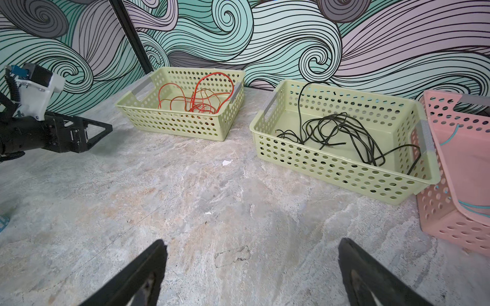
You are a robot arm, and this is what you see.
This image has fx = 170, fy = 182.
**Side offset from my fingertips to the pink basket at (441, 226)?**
My estimate is 26.9 cm right.

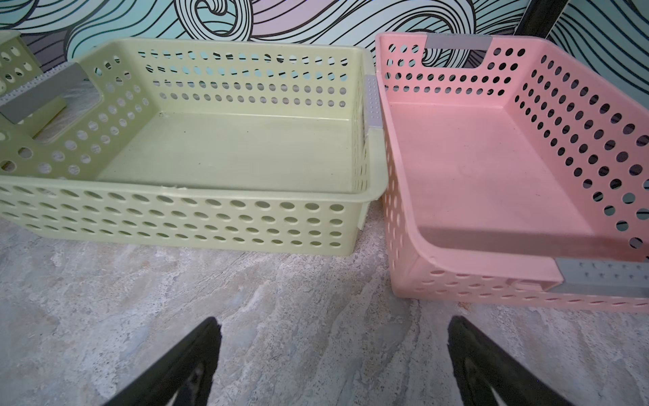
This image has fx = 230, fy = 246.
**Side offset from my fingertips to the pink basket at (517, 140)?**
My estimate is 23.5 cm right.

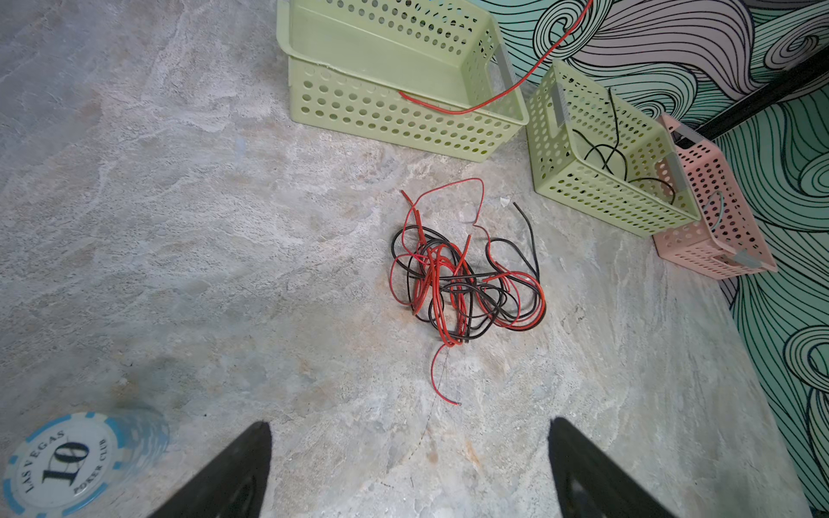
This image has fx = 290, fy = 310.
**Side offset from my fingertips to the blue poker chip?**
My estimate is 15.6 cm left.

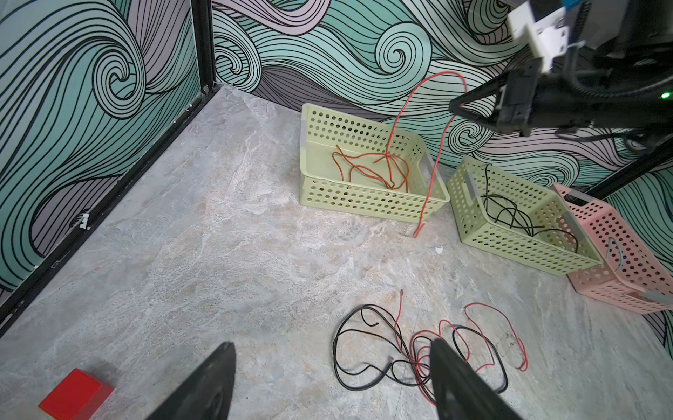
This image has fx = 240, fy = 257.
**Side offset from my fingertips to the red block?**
My estimate is 22.2 cm left.

